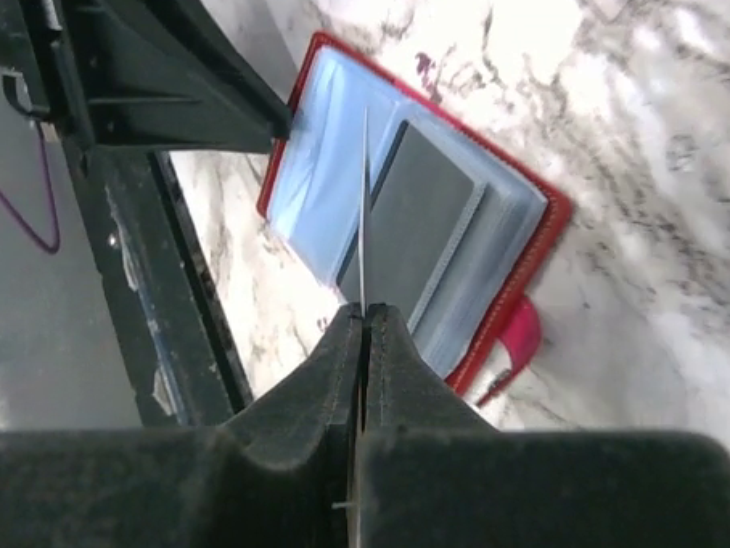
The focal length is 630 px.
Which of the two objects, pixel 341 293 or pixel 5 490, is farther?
pixel 341 293

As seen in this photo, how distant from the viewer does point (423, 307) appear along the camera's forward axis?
9.60 inches

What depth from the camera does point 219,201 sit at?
390mm

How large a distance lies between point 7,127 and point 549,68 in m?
0.642

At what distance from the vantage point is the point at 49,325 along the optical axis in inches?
25.21

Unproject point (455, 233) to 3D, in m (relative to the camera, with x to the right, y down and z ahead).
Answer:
(0.033, -0.015, 0.228)

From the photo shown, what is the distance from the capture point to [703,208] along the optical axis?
7.34 inches

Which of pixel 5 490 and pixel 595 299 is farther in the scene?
pixel 595 299

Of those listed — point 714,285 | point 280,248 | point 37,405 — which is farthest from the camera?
point 37,405

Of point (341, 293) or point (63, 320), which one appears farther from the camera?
point (63, 320)

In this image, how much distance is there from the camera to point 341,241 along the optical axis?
0.942 feet

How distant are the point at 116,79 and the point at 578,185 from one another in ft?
0.663

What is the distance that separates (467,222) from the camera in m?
0.224

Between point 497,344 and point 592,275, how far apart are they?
0.051 m

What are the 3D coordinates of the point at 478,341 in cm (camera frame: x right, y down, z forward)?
(4.4, 2.6, 24.5)

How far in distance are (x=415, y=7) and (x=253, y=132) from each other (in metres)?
0.089

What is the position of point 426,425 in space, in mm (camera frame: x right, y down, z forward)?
(8, 19, 80)

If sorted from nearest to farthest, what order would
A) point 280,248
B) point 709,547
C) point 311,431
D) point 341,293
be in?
1. point 709,547
2. point 311,431
3. point 341,293
4. point 280,248

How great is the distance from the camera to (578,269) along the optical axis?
0.720ft

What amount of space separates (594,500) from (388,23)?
0.271 meters

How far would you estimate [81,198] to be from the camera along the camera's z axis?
54.9 centimetres

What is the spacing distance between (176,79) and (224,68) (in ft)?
0.077

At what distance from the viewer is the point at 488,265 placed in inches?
8.97
